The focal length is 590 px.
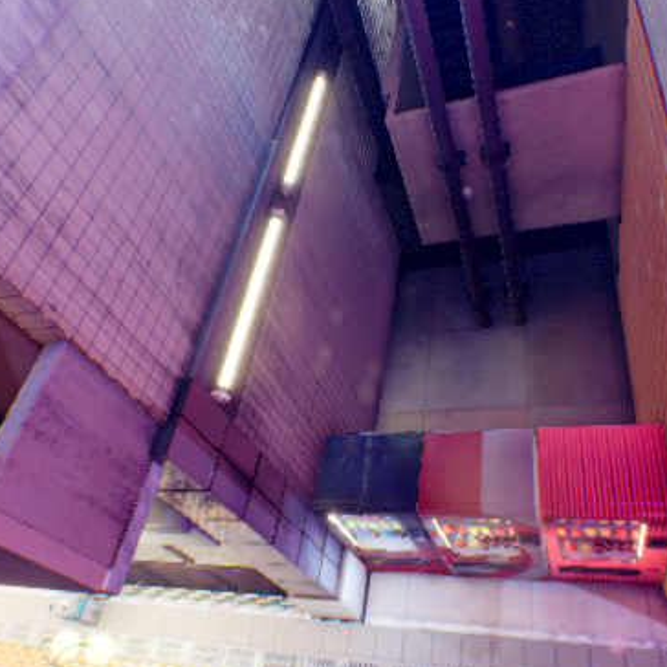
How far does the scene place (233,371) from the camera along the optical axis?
5054 mm

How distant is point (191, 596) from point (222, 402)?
15.2ft

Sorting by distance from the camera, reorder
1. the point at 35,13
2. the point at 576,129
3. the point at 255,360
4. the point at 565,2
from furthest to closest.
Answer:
1. the point at 565,2
2. the point at 576,129
3. the point at 255,360
4. the point at 35,13

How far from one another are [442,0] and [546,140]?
13.7 feet

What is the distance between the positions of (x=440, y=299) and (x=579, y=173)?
3.27 meters

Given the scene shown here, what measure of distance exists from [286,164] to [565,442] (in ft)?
13.7

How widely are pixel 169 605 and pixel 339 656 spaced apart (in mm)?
2711

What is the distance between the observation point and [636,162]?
592 centimetres

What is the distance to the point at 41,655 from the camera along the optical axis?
8357mm

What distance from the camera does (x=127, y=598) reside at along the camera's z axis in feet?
27.8

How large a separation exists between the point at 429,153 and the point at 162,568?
6.42 meters

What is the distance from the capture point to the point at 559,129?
277 inches

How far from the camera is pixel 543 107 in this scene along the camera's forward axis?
22.6 feet

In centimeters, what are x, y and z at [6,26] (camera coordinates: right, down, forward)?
(-179, -167, 336)

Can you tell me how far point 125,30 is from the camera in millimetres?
4335

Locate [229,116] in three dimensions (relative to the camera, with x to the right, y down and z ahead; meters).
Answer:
(-0.96, -2.00, 5.62)

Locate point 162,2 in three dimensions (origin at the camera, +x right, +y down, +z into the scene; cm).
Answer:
(-133, -257, 479)

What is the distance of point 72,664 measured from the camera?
8.10 metres

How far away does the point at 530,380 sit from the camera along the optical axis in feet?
27.9

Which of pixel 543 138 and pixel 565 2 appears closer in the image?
pixel 543 138

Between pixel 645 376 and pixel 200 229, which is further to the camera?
pixel 645 376

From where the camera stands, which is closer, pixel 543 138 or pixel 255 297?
pixel 255 297

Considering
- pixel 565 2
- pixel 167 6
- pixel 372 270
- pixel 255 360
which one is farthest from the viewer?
pixel 565 2
